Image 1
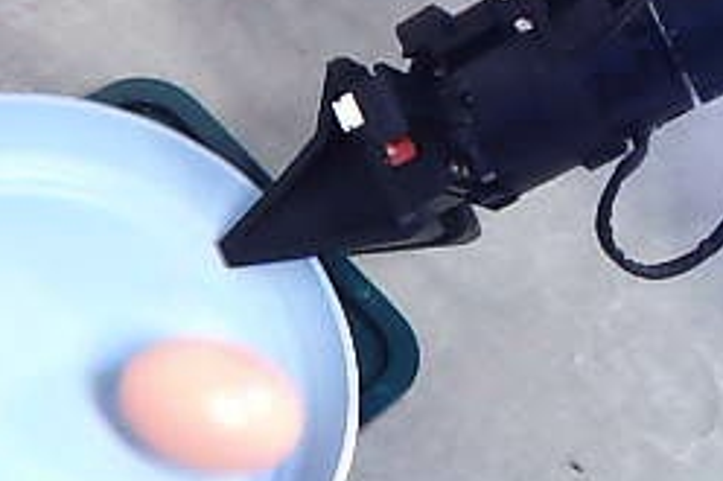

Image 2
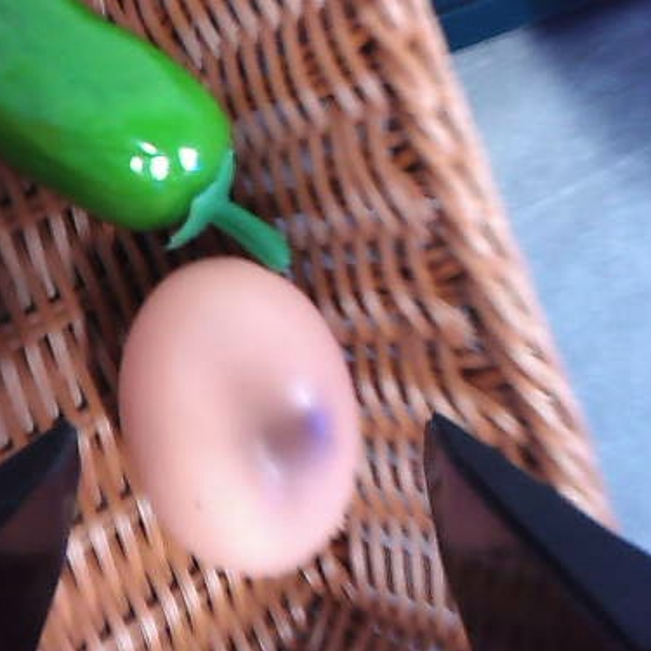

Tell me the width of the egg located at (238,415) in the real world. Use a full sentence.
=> The breadth of the egg located at (238,415) is about 4.3 centimetres.
